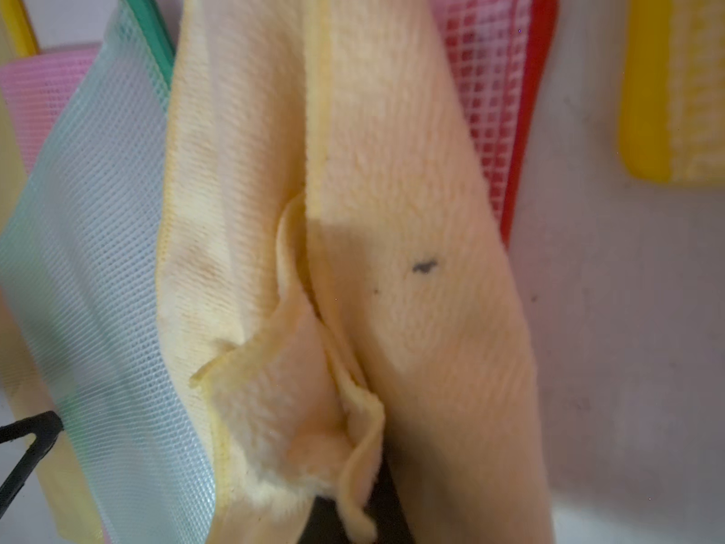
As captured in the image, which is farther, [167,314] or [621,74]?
[167,314]

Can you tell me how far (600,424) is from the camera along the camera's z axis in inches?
2.94

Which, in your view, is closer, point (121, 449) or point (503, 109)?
point (503, 109)

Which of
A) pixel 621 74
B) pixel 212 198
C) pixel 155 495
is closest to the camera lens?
pixel 621 74

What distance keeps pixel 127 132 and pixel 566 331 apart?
16.4 cm

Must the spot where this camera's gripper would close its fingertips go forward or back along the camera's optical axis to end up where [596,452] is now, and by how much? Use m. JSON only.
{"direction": "back", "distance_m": 0.019}

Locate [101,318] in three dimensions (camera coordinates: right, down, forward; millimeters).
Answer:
(-136, 23, 162)

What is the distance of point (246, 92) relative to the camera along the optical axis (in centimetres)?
7.1

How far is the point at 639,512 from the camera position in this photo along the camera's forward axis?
0.246 ft

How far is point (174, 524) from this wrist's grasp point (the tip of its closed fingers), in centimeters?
15.4

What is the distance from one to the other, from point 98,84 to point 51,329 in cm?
15.5

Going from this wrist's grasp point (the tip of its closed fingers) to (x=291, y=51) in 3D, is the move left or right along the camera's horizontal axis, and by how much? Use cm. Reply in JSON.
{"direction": "left", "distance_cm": 1.8}

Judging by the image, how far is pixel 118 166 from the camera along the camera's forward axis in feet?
0.42

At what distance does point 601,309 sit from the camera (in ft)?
0.23

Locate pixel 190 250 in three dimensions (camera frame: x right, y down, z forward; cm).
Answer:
(-5.6, -0.6, 10.0)

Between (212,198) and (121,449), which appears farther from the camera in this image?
(121,449)

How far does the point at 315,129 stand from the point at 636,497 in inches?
4.48

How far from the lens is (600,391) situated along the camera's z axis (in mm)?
73

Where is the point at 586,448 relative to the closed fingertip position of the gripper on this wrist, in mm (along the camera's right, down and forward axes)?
(55, -8, -18)

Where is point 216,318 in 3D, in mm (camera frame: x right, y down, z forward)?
(-47, 14, 98)

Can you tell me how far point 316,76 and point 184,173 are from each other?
0.06 m

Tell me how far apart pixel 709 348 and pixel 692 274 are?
0.051ft

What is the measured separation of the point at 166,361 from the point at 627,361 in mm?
141

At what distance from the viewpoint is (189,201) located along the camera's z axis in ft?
0.32

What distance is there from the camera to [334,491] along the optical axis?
0.07m

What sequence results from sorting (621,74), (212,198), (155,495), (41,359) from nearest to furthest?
(621,74) < (212,198) < (155,495) < (41,359)

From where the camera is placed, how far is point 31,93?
148mm
